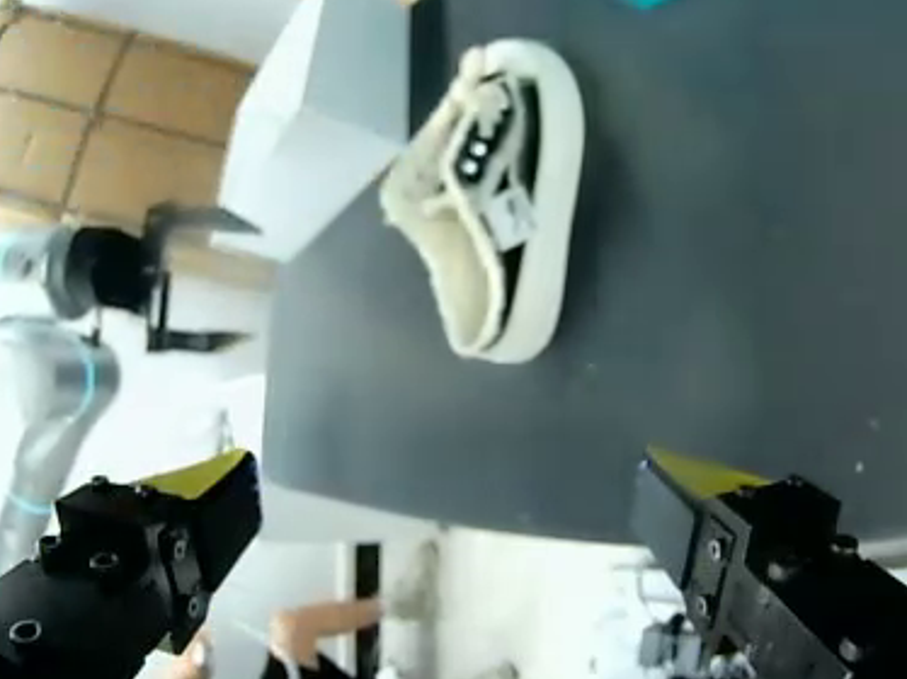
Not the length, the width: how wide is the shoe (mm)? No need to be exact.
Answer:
approximately 142 millimetres
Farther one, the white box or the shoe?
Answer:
the white box
